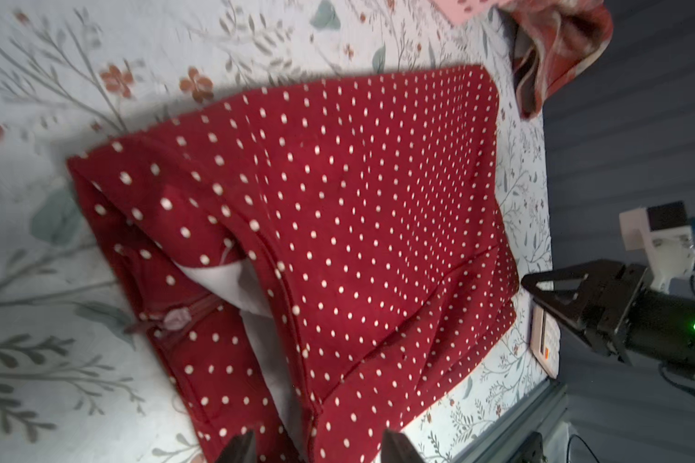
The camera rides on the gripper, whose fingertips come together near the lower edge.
<question>Can you tell me the distance from the gripper's fingers to the cloth @ (329, 181)?</question>
<answer>15.0 cm.</answer>
